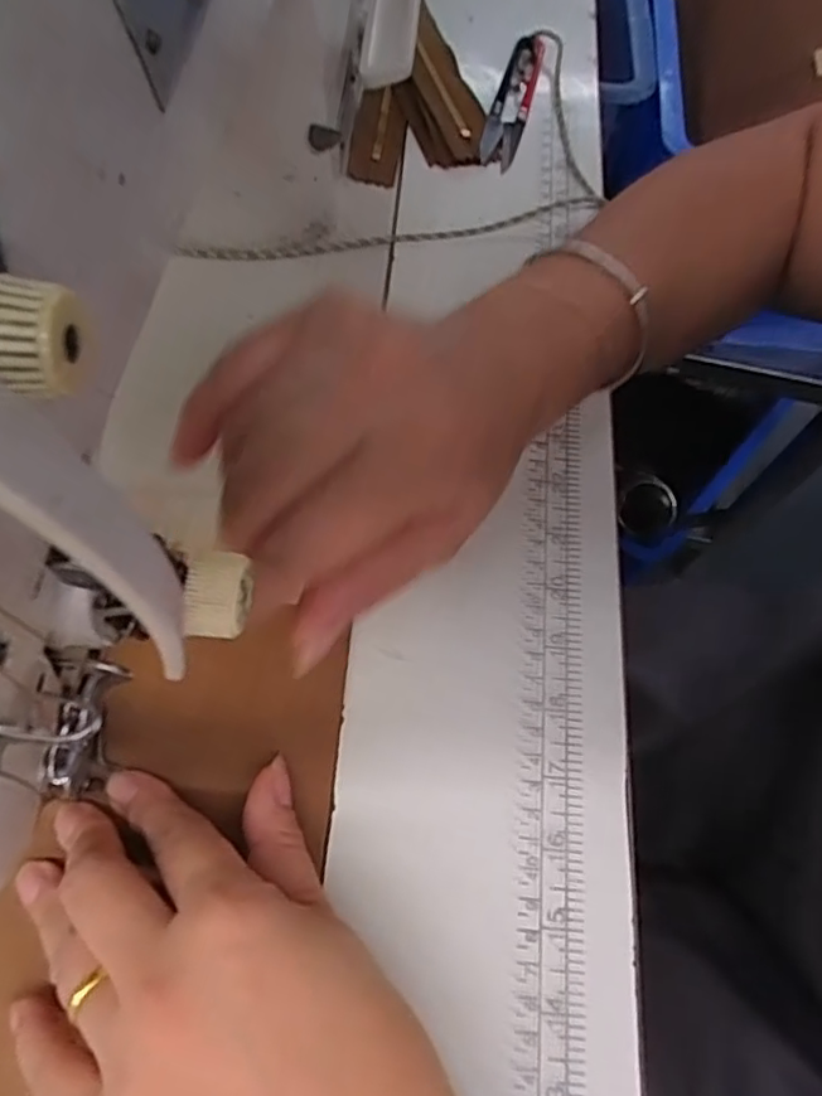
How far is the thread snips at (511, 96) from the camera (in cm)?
43.7
